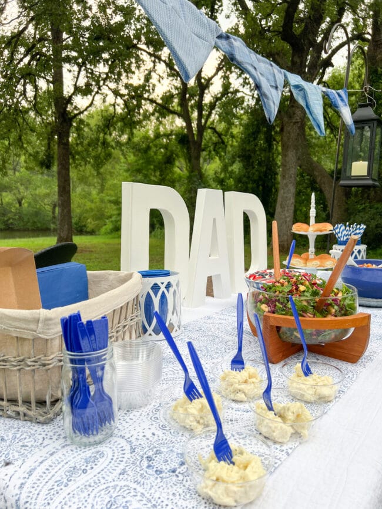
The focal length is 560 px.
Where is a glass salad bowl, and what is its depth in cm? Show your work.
Location: (303, 305)
Opposite edges: (248, 298), (355, 313)
Span in pixels = sqrt((355 - 248)**2 + (313 - 298)**2) = 108 px
Physical span ~ 23.8 cm
Distance from the camera = focal length * physical span / span in pixels = 560 * 23.8 / 108 = 123.4 cm
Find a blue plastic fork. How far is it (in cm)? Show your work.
Location: (83, 391)
Opposite edges: (73, 314), (87, 435)
Span in pixels = sqrt((87 - 73)**2 + (435 - 314)**2) = 122 px
Physical span ~ 19.2 cm
Distance from the camera = focal length * physical span / span in pixels = 560 * 19.2 / 122 = 88.1 cm
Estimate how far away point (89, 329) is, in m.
0.893
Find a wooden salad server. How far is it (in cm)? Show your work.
Location: (337, 272)
Opposite edges: (316, 310), (355, 235)
Span in pixels = sqrt((355 - 316)**2 + (310 - 235)**2) = 85 px
Physical span ~ 18.0 cm
Distance from the camera = focal length * physical span / span in pixels = 560 * 18.0 / 85 = 118.6 cm
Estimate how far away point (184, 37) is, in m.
1.314
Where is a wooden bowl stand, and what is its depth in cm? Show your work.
Location: (327, 349)
Opposite edges: (253, 333), (369, 336)
Span in pixels = sqrt((369 - 253)**2 + (336 - 333)**2) = 116 px
Physical span ~ 25.2 cm
Distance from the camera = focal length * physical span / span in pixels = 560 * 25.2 / 116 = 121.7 cm
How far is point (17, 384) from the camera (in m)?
0.960
